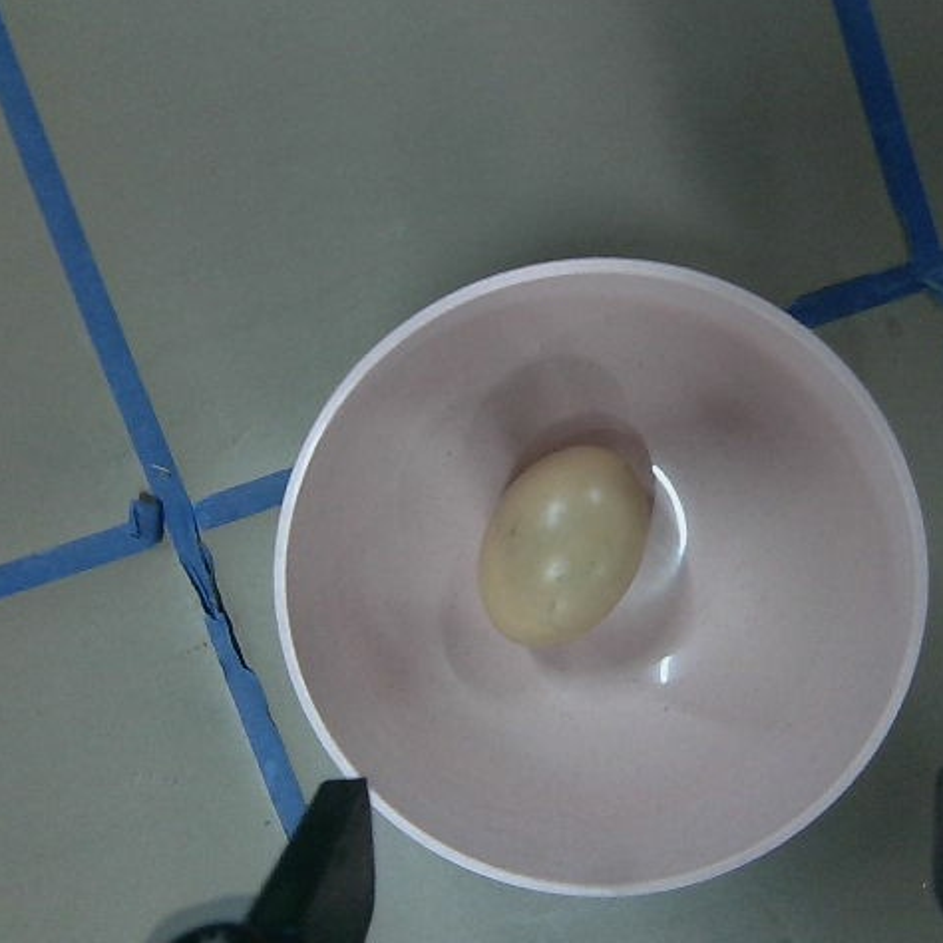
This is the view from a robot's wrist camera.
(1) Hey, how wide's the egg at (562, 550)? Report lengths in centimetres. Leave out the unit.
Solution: 4.1
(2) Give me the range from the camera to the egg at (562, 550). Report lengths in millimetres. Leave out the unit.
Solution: 238
